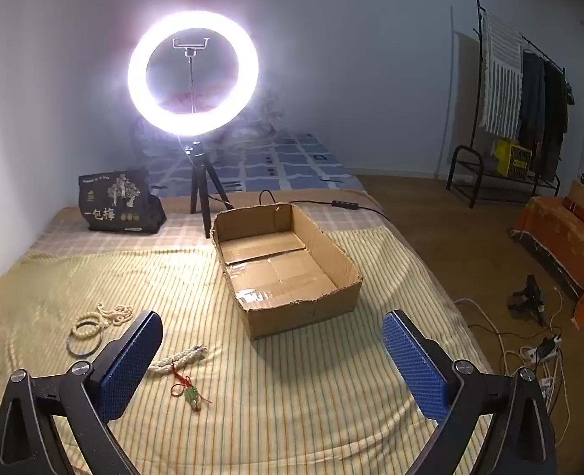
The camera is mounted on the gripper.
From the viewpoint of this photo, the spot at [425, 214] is 142.6 centimeters away.
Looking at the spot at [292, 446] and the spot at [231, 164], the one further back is the spot at [231, 164].
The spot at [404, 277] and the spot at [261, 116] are 103.7 centimeters apart.
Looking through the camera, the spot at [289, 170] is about 96.4 centimeters away.
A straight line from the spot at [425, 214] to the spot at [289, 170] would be 94.2 centimeters long.
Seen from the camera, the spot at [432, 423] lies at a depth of 21.8 centimeters.
